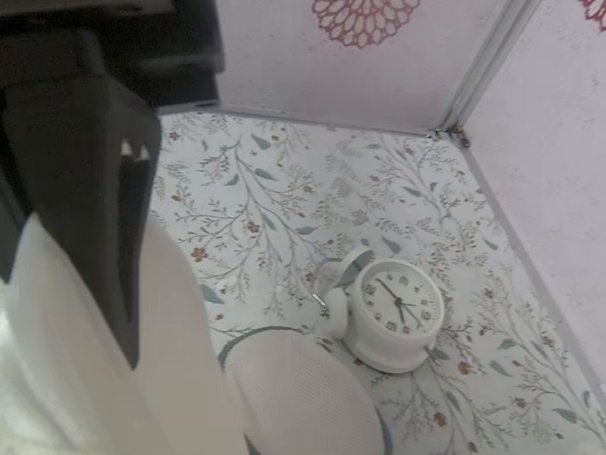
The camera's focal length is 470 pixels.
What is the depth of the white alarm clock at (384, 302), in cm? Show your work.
Actual span ≈ 11.8 cm
Endpoints: (352, 351), (411, 264)
Span in pixels = √((411 − 352)² + (351 − 264)²) = 105 px
Distance from the camera = focal length × actual span ÷ span in pixels = 470 × 11.8 ÷ 105 = 52.8 cm
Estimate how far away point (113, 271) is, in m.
0.129
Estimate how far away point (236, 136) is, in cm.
64.9
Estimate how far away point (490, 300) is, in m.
0.628
